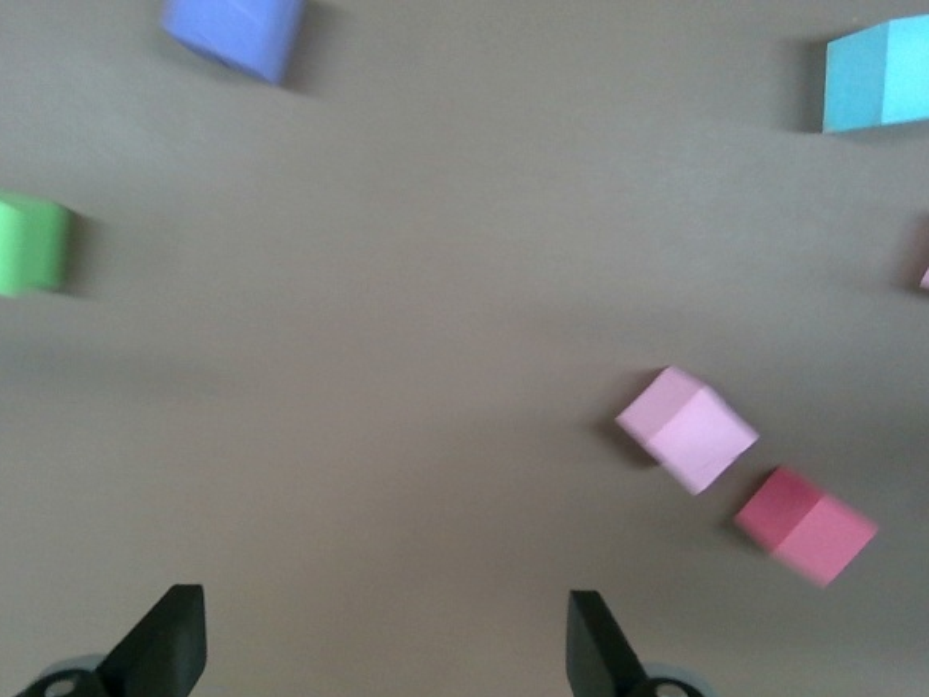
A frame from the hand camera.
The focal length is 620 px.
[request] If this image is rotated 90 degrees counterclockwise, would the pinkish block near column 683, row 424 end up below or above the gripper?
[reply] above
[request] With the least rotation, the arm should get the pinkish block near column 683, row 424 off the edge of the image. Should the camera yaw right or left?
[reply] left
[request] If you stood where the camera is, facing the same way, which way, left or right, would you turn your head to look straight at the purple block near column 250, row 35?
[reply] left
